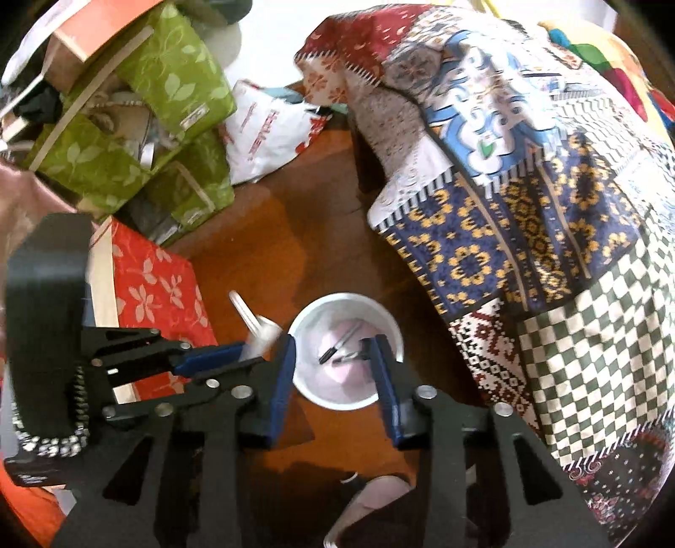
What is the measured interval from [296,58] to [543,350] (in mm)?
518

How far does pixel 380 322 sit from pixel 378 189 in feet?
1.266

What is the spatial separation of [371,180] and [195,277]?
56.6 cm

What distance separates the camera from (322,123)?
74.1 centimetres

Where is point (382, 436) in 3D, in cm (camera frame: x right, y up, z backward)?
(11.9, -35.5, -50.2)

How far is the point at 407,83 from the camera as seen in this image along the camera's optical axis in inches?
8.20

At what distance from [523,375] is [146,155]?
0.700 m

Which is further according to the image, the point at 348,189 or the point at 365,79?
the point at 348,189

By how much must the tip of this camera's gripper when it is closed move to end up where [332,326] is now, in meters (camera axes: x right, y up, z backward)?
(0.005, -0.066, -0.425)

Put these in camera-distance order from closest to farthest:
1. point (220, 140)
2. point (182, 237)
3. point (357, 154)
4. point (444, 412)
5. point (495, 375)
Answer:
point (444, 412), point (495, 375), point (357, 154), point (220, 140), point (182, 237)

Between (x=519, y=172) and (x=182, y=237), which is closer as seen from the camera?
(x=519, y=172)

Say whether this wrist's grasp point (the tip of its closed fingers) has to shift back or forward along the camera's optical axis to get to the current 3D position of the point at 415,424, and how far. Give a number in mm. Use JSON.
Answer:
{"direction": "back", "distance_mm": 63}

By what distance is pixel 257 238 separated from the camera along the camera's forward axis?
701mm

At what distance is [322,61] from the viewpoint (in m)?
0.304

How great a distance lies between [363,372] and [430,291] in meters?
0.330

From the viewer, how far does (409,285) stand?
23.08 inches

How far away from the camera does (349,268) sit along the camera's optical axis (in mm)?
627

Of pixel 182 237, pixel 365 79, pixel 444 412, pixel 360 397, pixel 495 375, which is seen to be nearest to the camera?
pixel 444 412

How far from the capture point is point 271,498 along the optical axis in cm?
49.0

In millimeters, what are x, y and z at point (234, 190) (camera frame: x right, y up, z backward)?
(-307, 286, -771)

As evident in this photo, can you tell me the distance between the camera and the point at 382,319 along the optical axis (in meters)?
0.414

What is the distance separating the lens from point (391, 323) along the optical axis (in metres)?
0.389

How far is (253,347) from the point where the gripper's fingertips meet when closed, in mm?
62

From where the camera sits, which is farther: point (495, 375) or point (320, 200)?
point (320, 200)

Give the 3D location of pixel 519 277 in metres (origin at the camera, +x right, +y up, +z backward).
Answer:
(0.176, 0.001, -0.195)

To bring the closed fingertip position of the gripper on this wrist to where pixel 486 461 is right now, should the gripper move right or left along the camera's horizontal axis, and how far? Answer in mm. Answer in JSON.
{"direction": "right", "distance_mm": 46}

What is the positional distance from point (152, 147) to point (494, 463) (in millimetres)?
633
